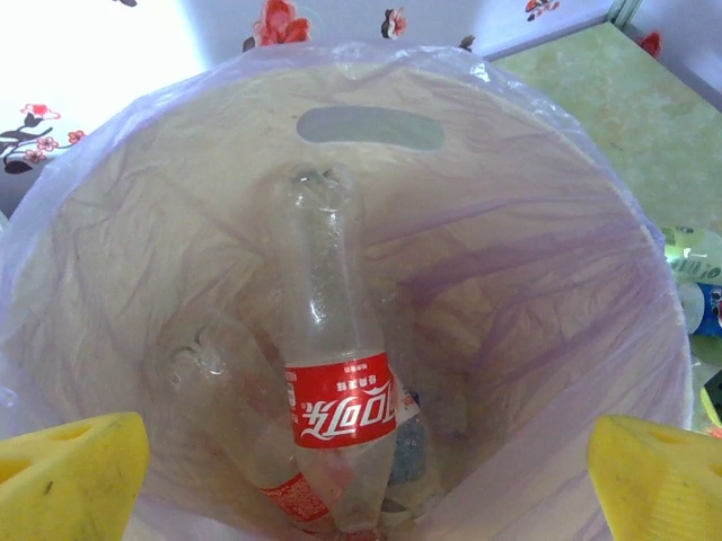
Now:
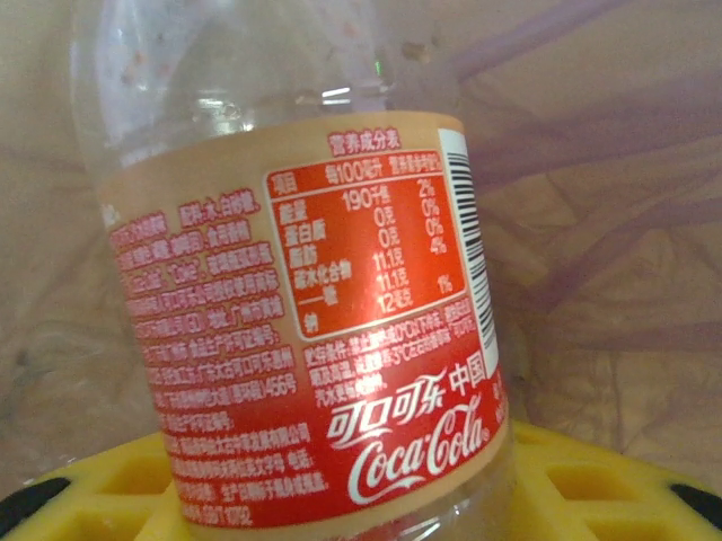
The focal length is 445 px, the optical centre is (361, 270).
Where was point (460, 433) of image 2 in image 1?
moved
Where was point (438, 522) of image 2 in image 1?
moved
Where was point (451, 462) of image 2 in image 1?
moved
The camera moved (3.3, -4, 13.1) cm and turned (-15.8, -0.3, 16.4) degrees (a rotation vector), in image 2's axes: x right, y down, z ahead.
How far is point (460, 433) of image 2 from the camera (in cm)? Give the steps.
Same point in image 1: it moved, so can't triangulate
Depth ≈ 5.3 cm
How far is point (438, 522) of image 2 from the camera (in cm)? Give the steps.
Same point in image 1: it moved, so can't triangulate
Depth ≈ 5.0 cm
